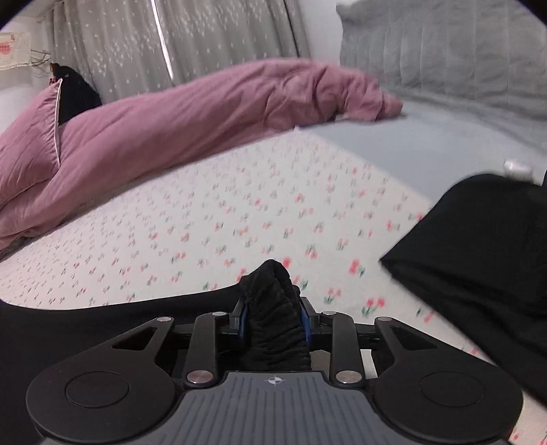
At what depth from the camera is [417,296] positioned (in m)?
0.160

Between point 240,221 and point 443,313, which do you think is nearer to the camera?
point 443,313

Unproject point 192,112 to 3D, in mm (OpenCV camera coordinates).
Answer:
(-215, -327, 565)

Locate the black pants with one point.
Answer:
(102, 329)

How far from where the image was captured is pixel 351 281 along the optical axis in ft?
0.620

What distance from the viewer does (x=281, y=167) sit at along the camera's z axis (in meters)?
0.424

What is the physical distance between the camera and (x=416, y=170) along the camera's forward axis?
12.76 inches

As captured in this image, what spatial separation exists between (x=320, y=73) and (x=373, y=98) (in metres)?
0.174

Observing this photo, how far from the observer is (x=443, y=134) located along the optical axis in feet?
1.463

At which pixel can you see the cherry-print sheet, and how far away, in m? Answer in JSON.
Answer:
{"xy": [239, 212], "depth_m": 0.324}

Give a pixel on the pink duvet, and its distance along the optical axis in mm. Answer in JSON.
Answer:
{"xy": [191, 120], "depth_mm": 566}

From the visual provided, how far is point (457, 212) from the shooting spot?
0.203 m

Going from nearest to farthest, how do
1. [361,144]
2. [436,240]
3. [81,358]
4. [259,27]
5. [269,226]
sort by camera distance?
[81,358], [436,240], [269,226], [361,144], [259,27]

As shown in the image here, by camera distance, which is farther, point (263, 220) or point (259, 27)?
point (259, 27)

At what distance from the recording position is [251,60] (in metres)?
1.837

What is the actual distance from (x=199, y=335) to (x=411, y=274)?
0.154 meters

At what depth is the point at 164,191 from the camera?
48.0cm

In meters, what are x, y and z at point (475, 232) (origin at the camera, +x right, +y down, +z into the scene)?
(0.175, -0.007, 0.174)

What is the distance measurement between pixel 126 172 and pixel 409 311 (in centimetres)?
67.2

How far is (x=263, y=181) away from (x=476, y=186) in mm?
305
